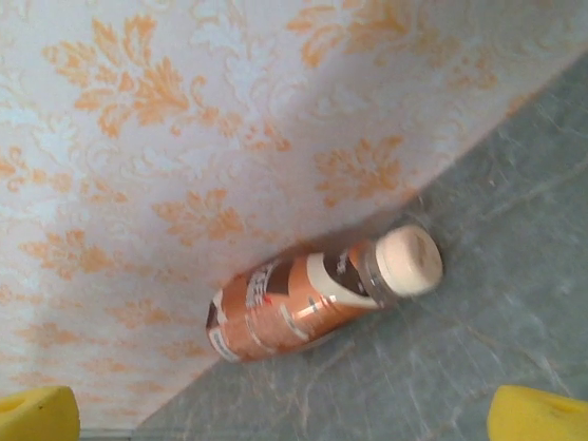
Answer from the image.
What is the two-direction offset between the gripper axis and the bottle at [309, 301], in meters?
Right: 0.01 meters / down: 0.05 meters
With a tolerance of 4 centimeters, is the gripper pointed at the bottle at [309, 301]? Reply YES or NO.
NO
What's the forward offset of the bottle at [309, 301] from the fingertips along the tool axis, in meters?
Approx. 0.12 meters
